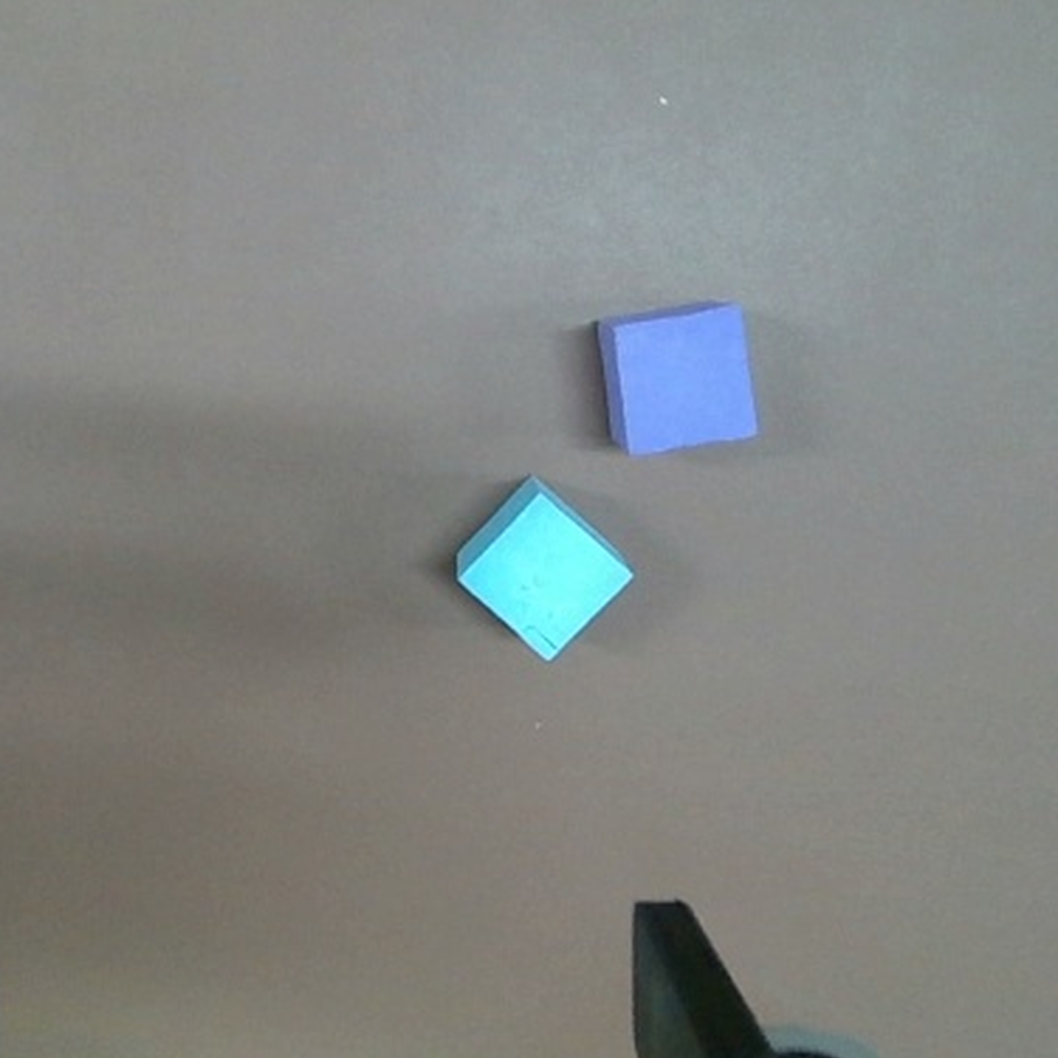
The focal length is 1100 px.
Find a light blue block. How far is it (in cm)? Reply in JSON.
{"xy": [534, 565], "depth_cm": 52.2}
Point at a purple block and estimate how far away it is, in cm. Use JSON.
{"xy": [678, 362], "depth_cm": 49.7}
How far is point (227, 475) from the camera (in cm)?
58.0
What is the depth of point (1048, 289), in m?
0.534
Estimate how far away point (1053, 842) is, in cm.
58.8
